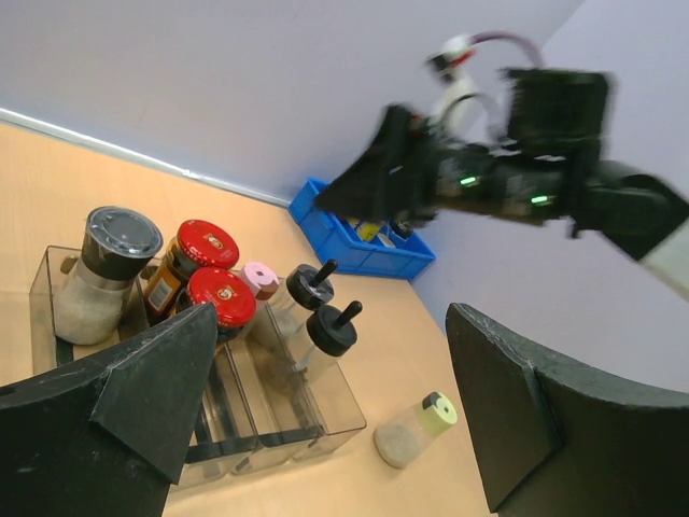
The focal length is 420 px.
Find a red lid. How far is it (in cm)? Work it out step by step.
Pixel: (213, 285)
Endpoints: (195, 273), (250, 319)
Apparent size = sqrt((250 - 195)^2 + (319 - 273)^2) = 72 px
Physical size ≈ 6.5 cm
Distance = focal length * physical size / apparent size = 420 * 6.5 / 72 = 37.9 cm
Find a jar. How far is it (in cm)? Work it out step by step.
Pixel: (201, 245)
Endpoints: (144, 293), (224, 231)
Apparent size = sqrt((224 - 144)^2 + (293 - 231)^2) = 101 px
Physical size ≈ 10.1 cm
Distance = focal length * physical size / apparent size = 420 * 10.1 / 101 = 42.0 cm
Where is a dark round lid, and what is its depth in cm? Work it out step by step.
Pixel: (331, 329)
Endpoints: (334, 307), (334, 355)
Apparent size = 355 - 307 = 48 px
Physical size ≈ 6.0 cm
Distance = focal length * physical size / apparent size = 420 * 6.0 / 48 = 52.5 cm
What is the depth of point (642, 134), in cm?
78.8
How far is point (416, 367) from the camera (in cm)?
78.1
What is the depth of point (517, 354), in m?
0.097
